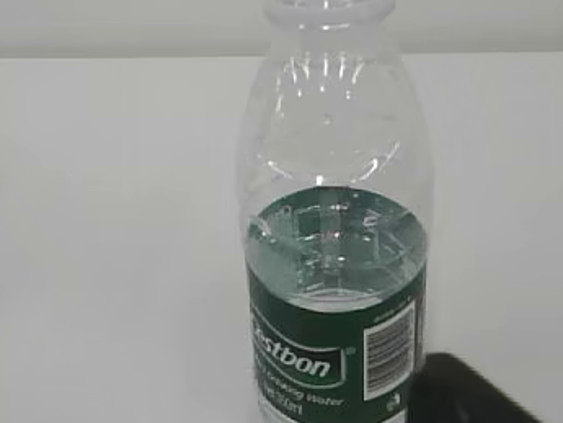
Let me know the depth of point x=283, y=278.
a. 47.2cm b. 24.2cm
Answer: b. 24.2cm
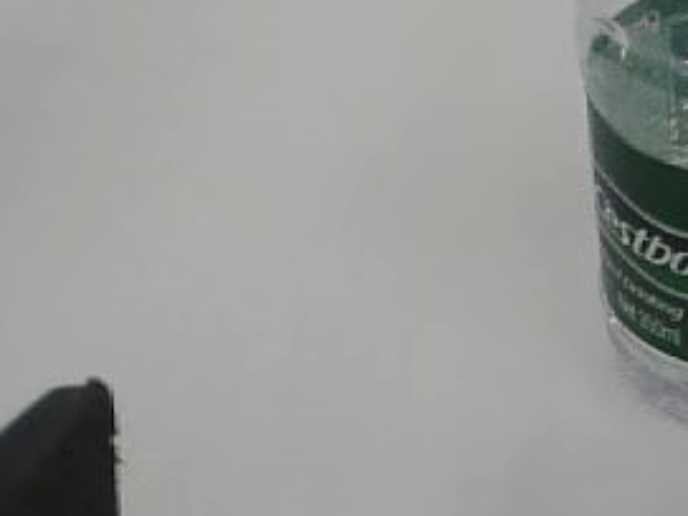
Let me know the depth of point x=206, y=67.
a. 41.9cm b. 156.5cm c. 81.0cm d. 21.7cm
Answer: a. 41.9cm
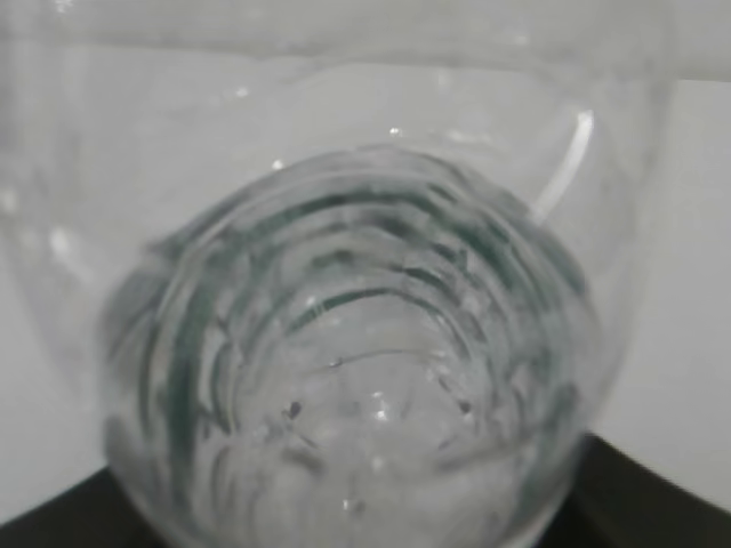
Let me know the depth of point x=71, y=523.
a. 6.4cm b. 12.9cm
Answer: a. 6.4cm
